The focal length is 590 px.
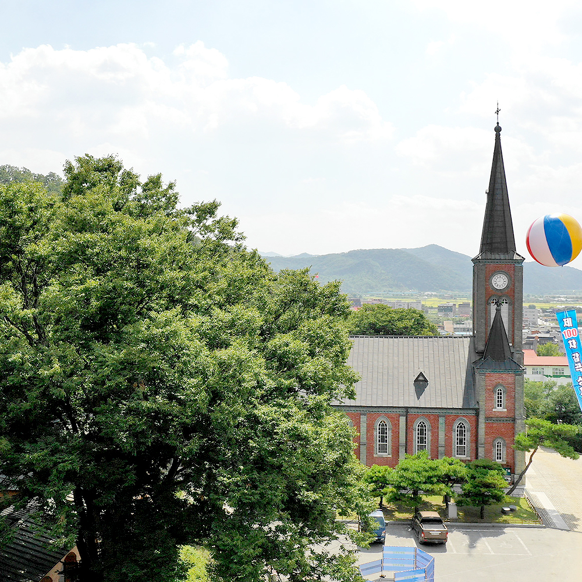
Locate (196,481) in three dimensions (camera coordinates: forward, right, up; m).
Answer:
(21.98, -3.51, -7.04)

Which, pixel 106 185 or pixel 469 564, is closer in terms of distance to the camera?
pixel 106 185

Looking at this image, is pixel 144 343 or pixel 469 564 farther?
pixel 469 564

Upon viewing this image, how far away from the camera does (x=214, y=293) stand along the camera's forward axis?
25.2 meters

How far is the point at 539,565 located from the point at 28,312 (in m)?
29.0

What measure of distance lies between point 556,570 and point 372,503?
1284cm

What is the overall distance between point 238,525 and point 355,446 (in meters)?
11.9

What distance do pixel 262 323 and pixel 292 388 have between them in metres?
3.04

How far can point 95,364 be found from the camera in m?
18.5

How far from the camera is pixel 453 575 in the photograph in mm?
30734

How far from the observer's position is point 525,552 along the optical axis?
33.8 meters

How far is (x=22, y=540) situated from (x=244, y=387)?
10.0 metres

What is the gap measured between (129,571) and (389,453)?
29.0 m

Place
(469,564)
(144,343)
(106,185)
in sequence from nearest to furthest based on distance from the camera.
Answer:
(144,343) < (106,185) < (469,564)

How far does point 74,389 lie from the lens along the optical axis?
60.7 ft

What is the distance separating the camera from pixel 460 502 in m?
37.8

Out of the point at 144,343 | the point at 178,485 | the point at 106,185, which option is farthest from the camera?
the point at 106,185

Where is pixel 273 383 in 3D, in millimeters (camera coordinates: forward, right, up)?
(22500, -651, -3521)

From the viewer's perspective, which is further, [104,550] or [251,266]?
[251,266]

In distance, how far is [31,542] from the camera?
23375 millimetres

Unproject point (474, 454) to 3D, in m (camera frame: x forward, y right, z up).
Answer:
(44.00, 13.58, -12.11)

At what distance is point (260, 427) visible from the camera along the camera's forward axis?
21.2 metres

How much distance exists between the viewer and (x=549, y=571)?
31203 millimetres
